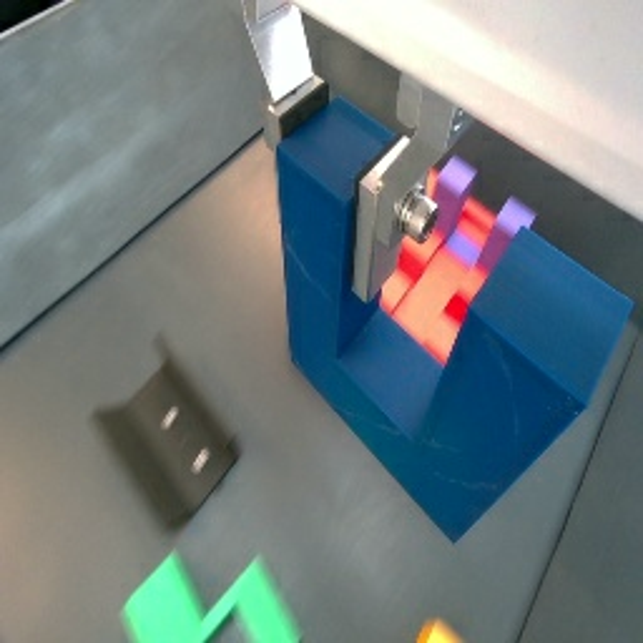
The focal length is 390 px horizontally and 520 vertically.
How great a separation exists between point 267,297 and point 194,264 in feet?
0.336

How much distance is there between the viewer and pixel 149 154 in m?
0.520

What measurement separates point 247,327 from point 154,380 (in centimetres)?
11.2

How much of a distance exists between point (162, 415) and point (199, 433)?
44 mm

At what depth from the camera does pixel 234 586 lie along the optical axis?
330 millimetres

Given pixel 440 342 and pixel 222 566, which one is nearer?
pixel 222 566

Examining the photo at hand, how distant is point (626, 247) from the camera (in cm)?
45.2

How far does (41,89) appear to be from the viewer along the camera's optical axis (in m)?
0.457

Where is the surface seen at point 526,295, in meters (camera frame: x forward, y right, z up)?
(0.172, 0.094, 0.009)

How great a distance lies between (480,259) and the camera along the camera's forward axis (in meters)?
0.443

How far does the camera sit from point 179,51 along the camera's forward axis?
21.15 inches

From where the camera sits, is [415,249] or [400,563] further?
[415,249]

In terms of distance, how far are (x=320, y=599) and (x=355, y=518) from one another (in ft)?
0.208

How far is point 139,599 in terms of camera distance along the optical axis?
1.063ft

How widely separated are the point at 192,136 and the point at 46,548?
0.409 metres

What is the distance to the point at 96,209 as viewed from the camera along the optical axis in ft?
1.606

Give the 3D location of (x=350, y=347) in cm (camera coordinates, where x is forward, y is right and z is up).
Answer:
(36.3, 3.3, -1.8)

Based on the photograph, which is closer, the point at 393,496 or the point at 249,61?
the point at 393,496

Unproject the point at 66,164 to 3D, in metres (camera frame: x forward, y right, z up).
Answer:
(0.472, -0.301, 0.143)

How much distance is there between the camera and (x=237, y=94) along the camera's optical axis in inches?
22.94

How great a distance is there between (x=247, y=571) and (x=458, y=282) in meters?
0.313

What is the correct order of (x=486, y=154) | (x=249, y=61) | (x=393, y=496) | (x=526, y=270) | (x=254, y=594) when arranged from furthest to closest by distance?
(x=249, y=61), (x=486, y=154), (x=393, y=496), (x=254, y=594), (x=526, y=270)

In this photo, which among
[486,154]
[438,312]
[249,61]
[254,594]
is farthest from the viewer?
[249,61]
